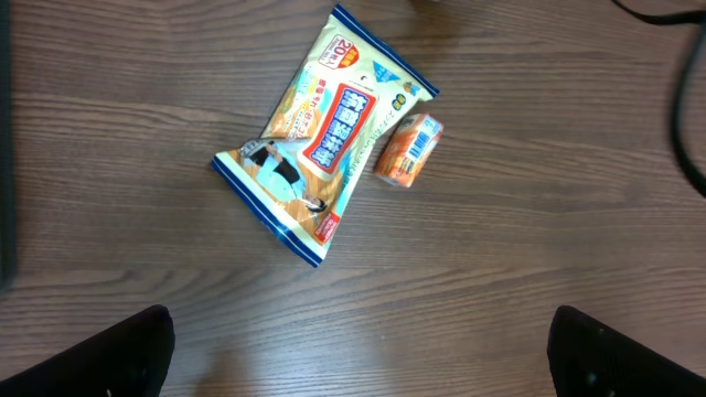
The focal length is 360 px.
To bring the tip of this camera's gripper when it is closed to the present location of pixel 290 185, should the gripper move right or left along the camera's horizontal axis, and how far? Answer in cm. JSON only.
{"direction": "left", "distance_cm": 5.7}

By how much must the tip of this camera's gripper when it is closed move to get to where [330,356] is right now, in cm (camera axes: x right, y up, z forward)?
(-2.6, -14.4, 30.8)

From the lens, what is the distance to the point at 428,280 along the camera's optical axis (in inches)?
16.70

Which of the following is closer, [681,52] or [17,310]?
[17,310]

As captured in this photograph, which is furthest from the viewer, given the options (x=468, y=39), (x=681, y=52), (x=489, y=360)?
(x=681, y=52)

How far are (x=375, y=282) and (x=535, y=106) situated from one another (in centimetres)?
29.3

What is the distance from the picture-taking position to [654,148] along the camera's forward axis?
49.3 cm

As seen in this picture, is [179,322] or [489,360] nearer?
[179,322]

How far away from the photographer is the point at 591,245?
0.48m

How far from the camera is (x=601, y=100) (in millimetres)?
466

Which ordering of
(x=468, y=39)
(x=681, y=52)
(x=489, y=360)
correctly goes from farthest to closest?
(x=681, y=52) > (x=489, y=360) > (x=468, y=39)

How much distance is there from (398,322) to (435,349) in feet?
0.20

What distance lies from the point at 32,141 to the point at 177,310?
0.20 meters

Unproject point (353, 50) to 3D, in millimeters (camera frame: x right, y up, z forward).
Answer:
(-1, 151, 361)

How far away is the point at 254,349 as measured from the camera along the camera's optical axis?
383mm

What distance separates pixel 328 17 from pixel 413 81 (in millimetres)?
111

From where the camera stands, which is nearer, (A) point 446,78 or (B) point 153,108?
(B) point 153,108

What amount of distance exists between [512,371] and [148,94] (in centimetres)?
53.1

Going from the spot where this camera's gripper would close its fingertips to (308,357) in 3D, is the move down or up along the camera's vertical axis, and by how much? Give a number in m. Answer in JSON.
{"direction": "down", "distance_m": 0.142}

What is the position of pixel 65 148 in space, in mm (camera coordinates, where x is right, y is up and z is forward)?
(-266, 47, 326)

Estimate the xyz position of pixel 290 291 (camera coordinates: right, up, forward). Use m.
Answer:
(-0.069, -0.099, 0.387)

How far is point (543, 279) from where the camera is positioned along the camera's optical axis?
18.24 inches

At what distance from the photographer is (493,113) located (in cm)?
42.8

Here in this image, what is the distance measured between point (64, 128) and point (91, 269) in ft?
0.44

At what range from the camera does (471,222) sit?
43.2 centimetres

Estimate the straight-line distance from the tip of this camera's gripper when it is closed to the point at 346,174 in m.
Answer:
0.25

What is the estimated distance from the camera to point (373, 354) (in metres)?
0.41
